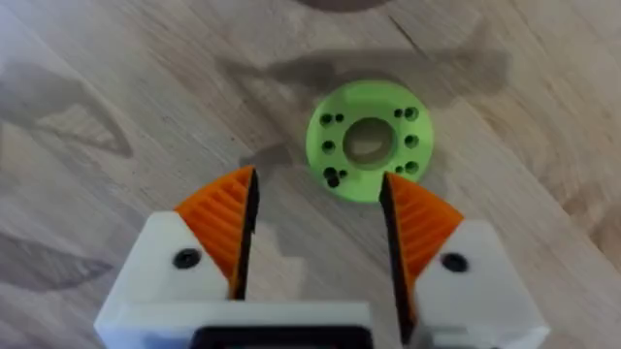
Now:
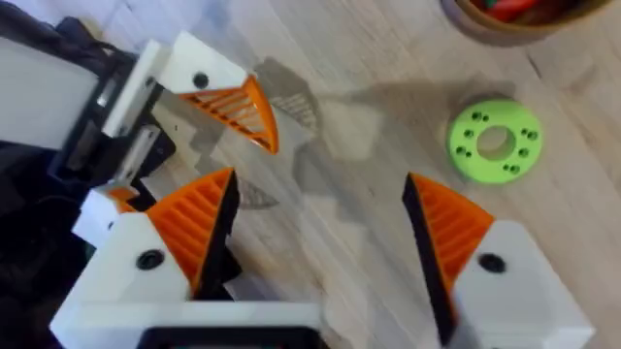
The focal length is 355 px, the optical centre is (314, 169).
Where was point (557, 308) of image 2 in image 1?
on the gripper
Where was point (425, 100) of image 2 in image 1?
[264, 105]
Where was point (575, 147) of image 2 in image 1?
[480, 137]
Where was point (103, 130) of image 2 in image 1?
out of view
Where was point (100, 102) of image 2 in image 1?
out of view
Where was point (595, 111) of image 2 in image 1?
[495, 82]
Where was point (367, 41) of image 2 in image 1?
[157, 30]
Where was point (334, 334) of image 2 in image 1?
out of view
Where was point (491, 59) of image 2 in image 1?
[342, 31]
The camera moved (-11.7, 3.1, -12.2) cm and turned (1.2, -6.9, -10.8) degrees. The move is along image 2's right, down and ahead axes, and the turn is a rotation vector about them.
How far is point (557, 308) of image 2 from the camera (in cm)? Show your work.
Same point in image 1: it moves with the camera, so can't triangulate
Estimated depth: about 10.3 cm
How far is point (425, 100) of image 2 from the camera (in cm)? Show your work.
Same point in image 1: (264, 105)
Lens distortion: small
Corrected for the turn = (264, 105) rotated by (-1.2, 6.9, 10.8) degrees = (319, 109)
Disparity in x = 319 - 425 = -106 px
Pixels from centre = 319 - 314 = 5 px
Depth = (focal length * move right - pixels from centre * move ahead) / disparity = (355 * (-11.7) - 5 * (-12.2)) / (-106) = (-4153.5 - (-61)) / (-106) = -4092.5 / (-106) = 38.6 cm
